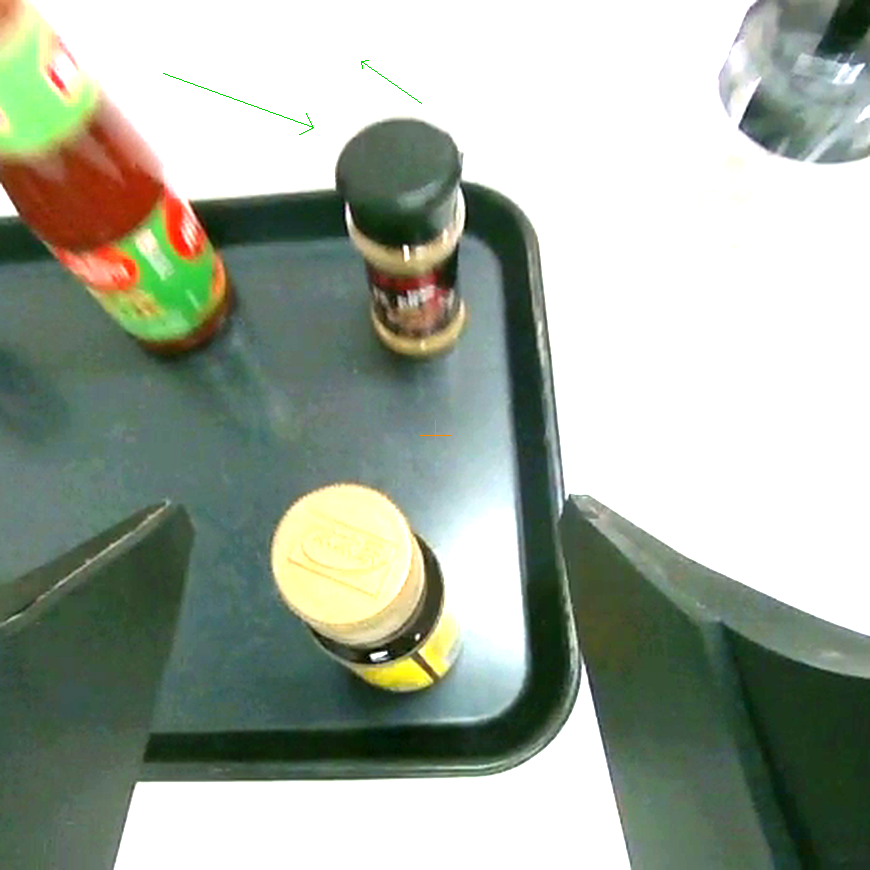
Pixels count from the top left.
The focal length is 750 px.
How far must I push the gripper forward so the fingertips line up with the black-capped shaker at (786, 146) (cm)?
13.9
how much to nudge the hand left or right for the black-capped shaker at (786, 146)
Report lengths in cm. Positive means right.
13.1
